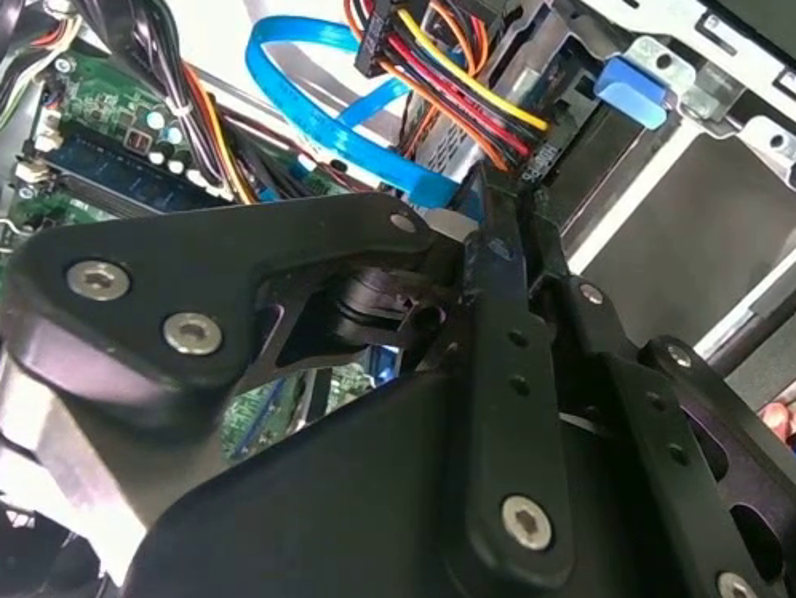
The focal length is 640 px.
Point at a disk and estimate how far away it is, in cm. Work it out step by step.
Location: (633, 90)
Edges: (602, 70), (667, 111)
Span in the image = √((667 − 602)² + (111 − 70)²) = 77 px
Physical span ≈ 1.7 cm
Distance from the camera = focal length × physical span ÷ span in the image = 640 × 1.7 ÷ 77 = 14.1 cm
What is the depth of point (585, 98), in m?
0.15
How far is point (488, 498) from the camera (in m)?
0.07
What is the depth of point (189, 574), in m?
0.05
